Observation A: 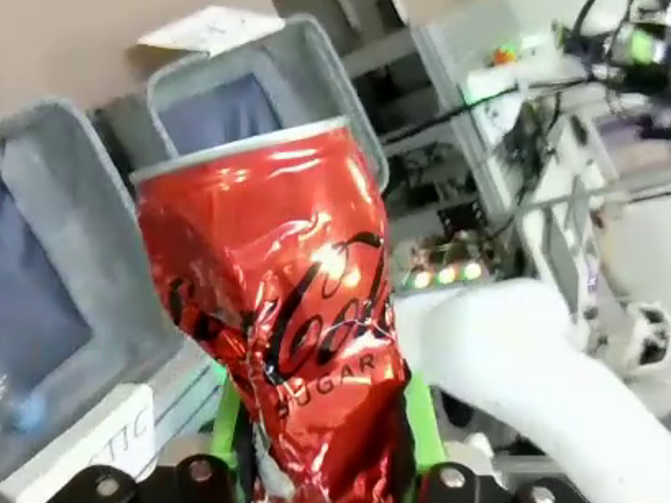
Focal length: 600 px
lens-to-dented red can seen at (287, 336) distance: 5 inches.
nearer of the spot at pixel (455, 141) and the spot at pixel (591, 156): The spot at pixel (455, 141).
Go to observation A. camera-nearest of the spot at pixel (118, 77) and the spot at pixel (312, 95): The spot at pixel (118, 77).
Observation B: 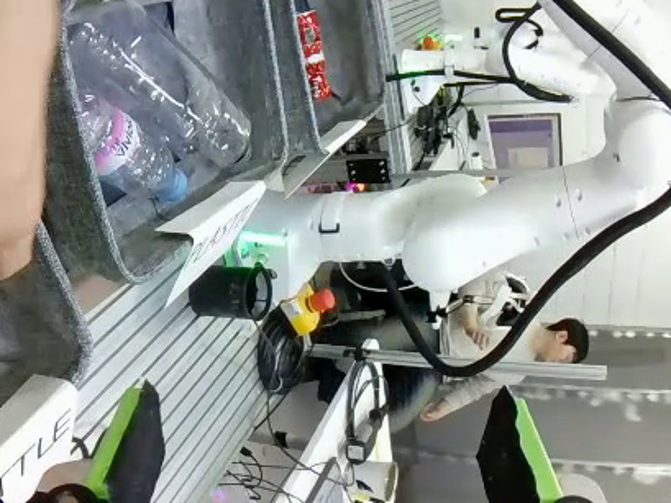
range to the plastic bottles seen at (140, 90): 21 inches.
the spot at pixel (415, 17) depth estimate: 85 inches.
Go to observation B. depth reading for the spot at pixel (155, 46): 21 inches.
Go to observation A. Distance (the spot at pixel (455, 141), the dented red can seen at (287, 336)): 65 inches.
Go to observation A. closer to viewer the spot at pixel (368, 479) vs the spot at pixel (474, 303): The spot at pixel (368, 479).
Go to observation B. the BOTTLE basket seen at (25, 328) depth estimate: 14 inches.
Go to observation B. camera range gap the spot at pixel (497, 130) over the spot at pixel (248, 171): 82 inches.
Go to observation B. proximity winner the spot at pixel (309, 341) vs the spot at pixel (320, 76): The spot at pixel (320, 76).
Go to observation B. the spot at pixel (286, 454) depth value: 43 inches.
